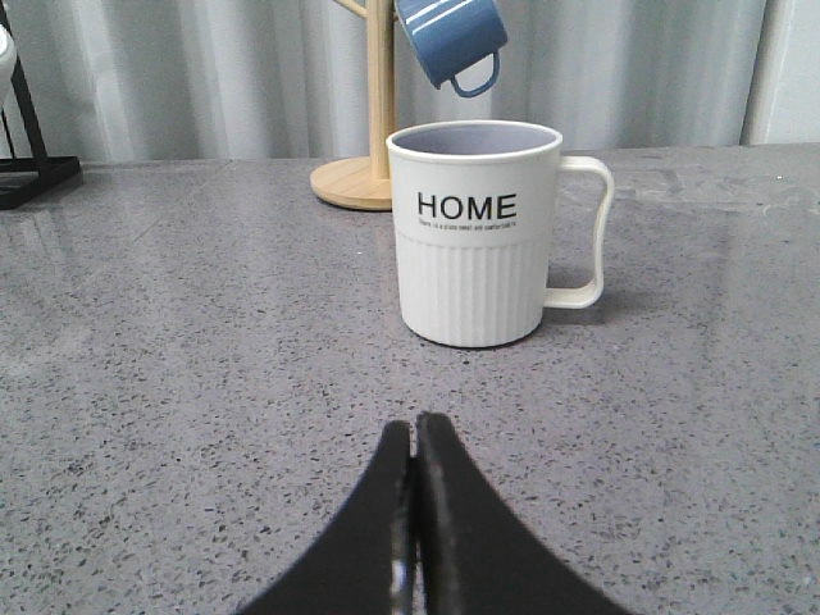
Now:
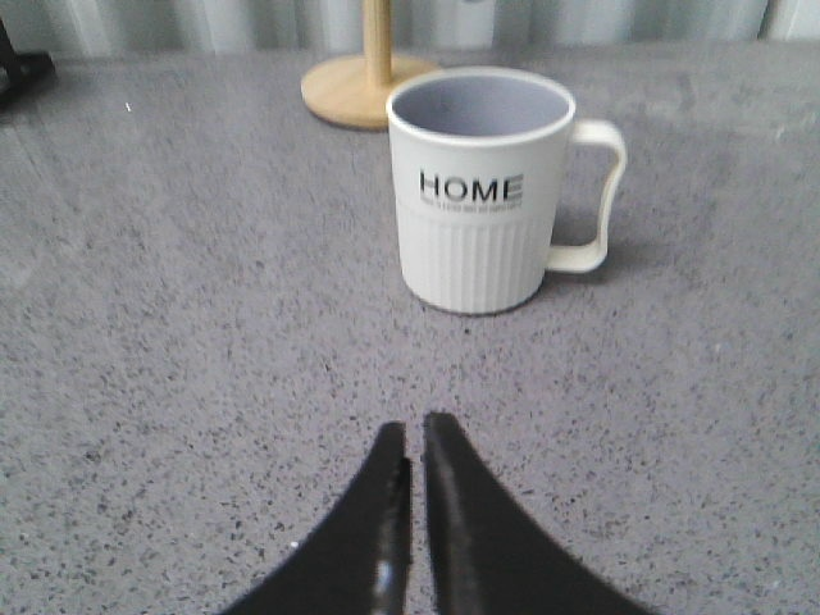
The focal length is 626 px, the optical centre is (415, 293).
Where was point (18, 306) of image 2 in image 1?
[19, 346]
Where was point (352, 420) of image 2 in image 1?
[348, 437]
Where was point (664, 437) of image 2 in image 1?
[673, 449]
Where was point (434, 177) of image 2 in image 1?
[431, 198]
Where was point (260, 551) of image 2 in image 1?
[243, 552]
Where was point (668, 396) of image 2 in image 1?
[675, 414]
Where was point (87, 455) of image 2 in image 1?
[69, 468]
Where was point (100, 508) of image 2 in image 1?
[77, 514]
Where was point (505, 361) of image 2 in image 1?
[505, 387]
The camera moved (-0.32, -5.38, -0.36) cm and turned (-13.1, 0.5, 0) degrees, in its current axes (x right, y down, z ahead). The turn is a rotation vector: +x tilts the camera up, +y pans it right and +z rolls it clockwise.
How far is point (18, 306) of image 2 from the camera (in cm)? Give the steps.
Same point in image 1: (19, 346)
Lens distortion: small
With the camera's turn undone = (19, 346) rotated by (13.1, -0.5, 0) degrees = (9, 202)
Parallax in y = 202 − 306 = -104 px
Pixels from centre = 202 − 293 = -91 px
Depth = (focal length × move down − pixels from centre × move ahead) ÷ parallax = (626 × (-5.38) − (-91) × (-0.36)) ÷ (-104) = (-3367.88 − 32.76) ÷ (-104) = -3400.64 ÷ (-104) = 32.7 cm
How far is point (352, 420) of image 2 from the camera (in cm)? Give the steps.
Same point in image 1: (348, 437)
Lens distortion: small
With the camera's turn undone = (348, 437) rotated by (13.1, -0.5, 0) degrees = (344, 291)
Parallax in y = 291 − 420 = -129 px
Pixels from centre = 291 − 293 = -2 px
Depth = (focal length × move down − pixels from centre × move ahead) ÷ parallax = (626 × (-5.38) − (-2) × (-0.36)) ÷ (-129) = (-3367.88 − 0.72) ÷ (-129) = -3368.6 ÷ (-129) = 26.1 cm
